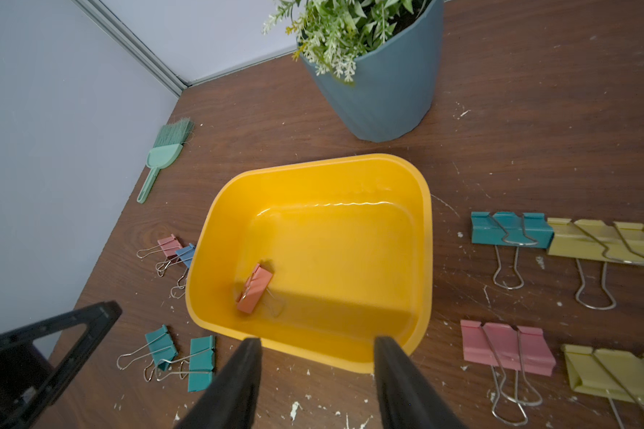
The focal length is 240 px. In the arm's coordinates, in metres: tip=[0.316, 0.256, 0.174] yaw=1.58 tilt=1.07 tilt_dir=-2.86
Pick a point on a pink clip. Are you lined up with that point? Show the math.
Pink clip: pixel (538, 358)
Where the gripper would land if lowered straight down: (367, 361)
Gap right in the picture ≈ 0.103 m
Gap up in the picture ≈ 0.001 m
Picture right, in the arm's axes = (cos(yaw), sin(yaw)) = (cos(1.58), sin(1.58)) = (-0.009, 1.000)
Picture up, in the arm's axes = (-sin(yaw), cos(yaw)) = (-1.000, -0.009)
Move = gap right · picture right + gap up · picture up = 0.103 · (-0.009, 1.000) + 0.001 · (-1.000, -0.009) = (-0.002, 0.103) m
New position = tip + move = (0.316, 0.256) + (-0.002, 0.103) = (0.314, 0.359) m
Distance to move = √((-0.002)² + 0.103²) = 0.103 m
Lined up (within 0.02 m)? 0.103 ≥ 0.02, so no
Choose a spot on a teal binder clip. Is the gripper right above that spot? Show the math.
Teal binder clip: pixel (500, 230)
Where the gripper would land if lowered straight down: (367, 361)
Gap right in the picture ≈ 0.111 m
Gap up in the picture ≈ 0.088 m
Picture right, in the arm's axes = (cos(yaw), sin(yaw)) = (cos(1.58), sin(1.58)) = (-0.009, 1.000)
Picture up, in the arm's axes = (-sin(yaw), cos(yaw)) = (-1.000, -0.009)
Move = gap right · picture right + gap up · picture up = 0.111 · (-0.009, 1.000) + 0.088 · (-1.000, -0.009) = (-0.089, 0.110) m
New position = tip + move = (0.316, 0.256) + (-0.089, 0.110) = (0.227, 0.366) m
Distance to move = √((-0.089)² + 0.110²) = 0.141 m
Lined up (within 0.02 m)? 0.141 ≥ 0.02, so no
